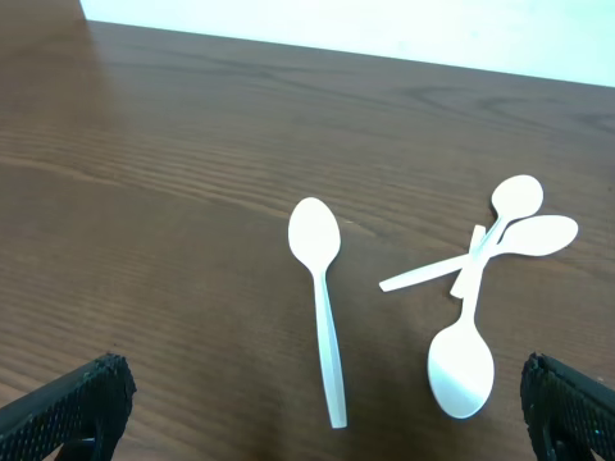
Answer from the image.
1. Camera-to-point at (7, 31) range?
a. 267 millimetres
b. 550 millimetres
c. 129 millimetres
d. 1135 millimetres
b
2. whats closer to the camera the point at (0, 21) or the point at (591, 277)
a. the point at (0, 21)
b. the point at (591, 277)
b
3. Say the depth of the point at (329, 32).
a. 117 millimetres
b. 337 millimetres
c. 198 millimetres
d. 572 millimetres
d
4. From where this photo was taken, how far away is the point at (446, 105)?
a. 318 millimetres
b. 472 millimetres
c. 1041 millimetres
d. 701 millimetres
b
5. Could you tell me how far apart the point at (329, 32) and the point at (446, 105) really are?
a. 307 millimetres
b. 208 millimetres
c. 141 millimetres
b
